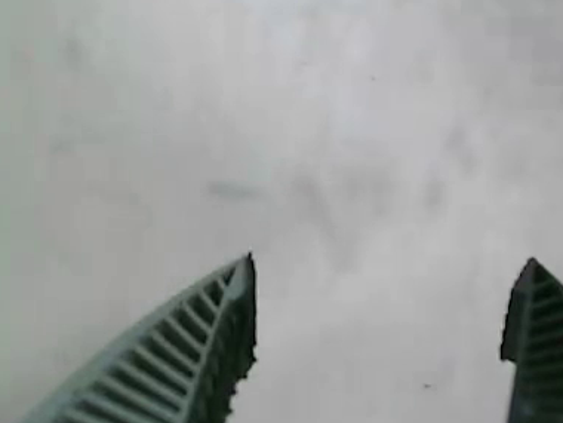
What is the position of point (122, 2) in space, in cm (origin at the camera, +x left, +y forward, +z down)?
(4.0, 16.6, -5.2)

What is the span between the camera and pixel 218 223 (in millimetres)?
164

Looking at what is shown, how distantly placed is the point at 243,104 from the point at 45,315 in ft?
0.23

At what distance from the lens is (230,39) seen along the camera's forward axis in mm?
163

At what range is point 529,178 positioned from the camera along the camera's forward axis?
0.15 meters

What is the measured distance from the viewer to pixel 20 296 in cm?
16.8

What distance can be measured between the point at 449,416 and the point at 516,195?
53 millimetres

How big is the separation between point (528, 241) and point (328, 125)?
53 mm

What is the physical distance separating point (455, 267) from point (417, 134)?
32mm

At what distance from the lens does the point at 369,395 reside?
16.1 centimetres

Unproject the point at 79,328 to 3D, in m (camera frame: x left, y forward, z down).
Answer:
(0.049, 0.166, 0.028)

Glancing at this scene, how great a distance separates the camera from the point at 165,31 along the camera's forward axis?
0.540 ft

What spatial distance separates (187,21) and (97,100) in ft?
0.10

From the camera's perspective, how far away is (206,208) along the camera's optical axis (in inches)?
6.46

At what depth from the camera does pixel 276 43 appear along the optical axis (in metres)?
0.16

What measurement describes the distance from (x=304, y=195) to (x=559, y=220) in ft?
0.19

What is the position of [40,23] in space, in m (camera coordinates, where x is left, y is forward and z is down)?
(0.061, 0.167, -0.047)

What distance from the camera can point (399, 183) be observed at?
158mm
